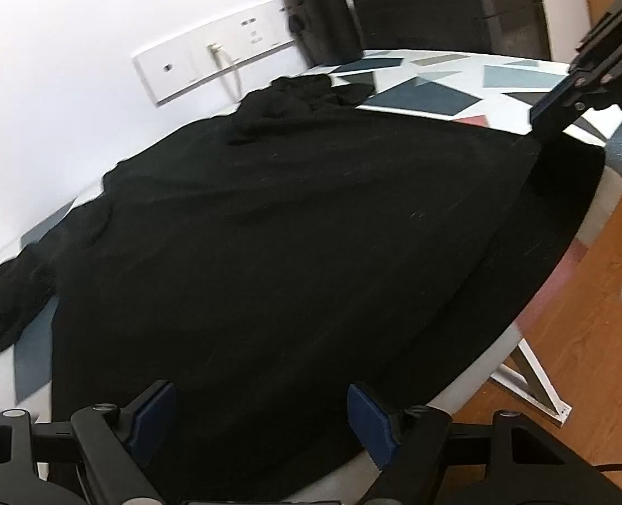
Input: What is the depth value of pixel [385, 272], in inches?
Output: 8.7 in
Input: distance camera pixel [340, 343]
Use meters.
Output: 0.190 m
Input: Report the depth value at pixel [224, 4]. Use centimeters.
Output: 58.6 cm
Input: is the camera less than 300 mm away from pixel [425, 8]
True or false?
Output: False
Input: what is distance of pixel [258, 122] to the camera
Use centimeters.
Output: 44.6 cm
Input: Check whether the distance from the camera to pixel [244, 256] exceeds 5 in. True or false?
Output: True
